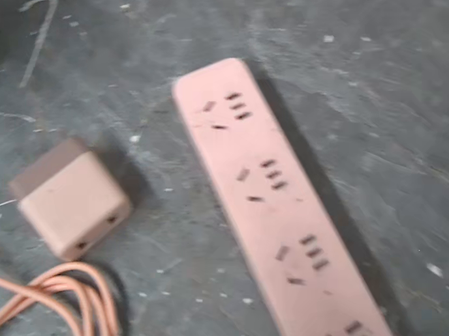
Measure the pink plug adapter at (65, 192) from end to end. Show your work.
True size ≈ 4.9 cm
Endpoints: (39, 158), (101, 238)
Size in the image = √((101 − 39)² + (238 − 158)²) = 101 px
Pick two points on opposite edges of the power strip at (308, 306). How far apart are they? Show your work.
True size ≈ 4.5 cm
Endpoints: (277, 322), (362, 279)
Size in the image = √((362 − 277)² + (322 − 279)²) = 95 px
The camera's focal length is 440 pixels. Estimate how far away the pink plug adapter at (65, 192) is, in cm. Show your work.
Distance from the camera = focal length × true size ÷ size in the image = 440 × 4.9 ÷ 101 = 21.3 cm
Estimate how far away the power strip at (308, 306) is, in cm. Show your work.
Distance from the camera = focal length × true size ÷ size in the image = 440 × 4.5 ÷ 95 = 20.8 cm
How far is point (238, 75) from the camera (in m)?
0.25
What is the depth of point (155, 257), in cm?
23.3
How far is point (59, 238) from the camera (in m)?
0.21
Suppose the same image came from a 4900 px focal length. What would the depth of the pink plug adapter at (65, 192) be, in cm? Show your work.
Distance from the camera = focal length × true size ÷ size in the image = 4900 × 4.9 ÷ 101 = 237.7 cm
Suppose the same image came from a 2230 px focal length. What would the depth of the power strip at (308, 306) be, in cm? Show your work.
Distance from the camera = focal length × true size ÷ size in the image = 2230 × 4.5 ÷ 95 = 105.6 cm
